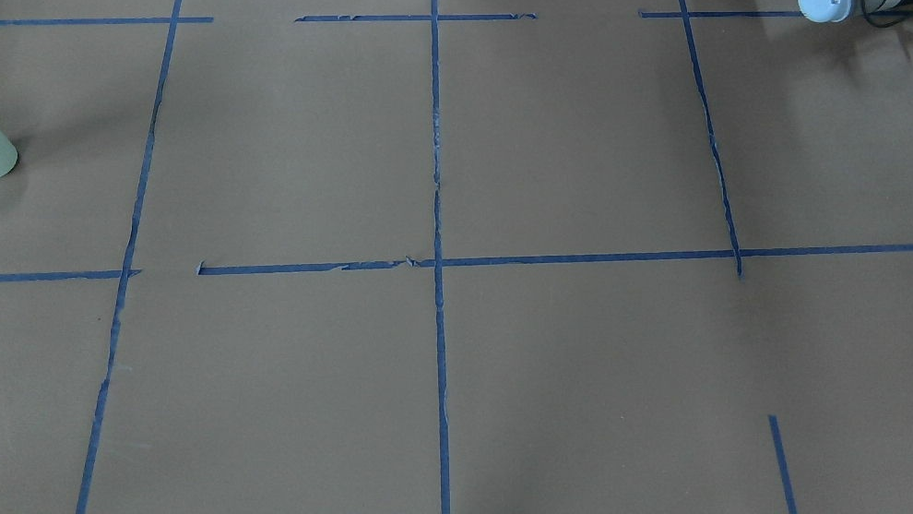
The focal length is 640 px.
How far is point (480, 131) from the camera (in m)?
0.918
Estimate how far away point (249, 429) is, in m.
0.746
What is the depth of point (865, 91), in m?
0.978
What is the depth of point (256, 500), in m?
0.715
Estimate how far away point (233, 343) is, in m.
0.784
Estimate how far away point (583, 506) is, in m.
0.724
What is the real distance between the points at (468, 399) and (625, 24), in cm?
61.6
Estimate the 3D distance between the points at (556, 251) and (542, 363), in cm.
14.6
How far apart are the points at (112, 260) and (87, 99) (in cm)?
25.8
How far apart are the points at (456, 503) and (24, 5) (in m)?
0.950
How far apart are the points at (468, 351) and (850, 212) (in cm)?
56.4
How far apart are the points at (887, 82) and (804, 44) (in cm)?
13.3
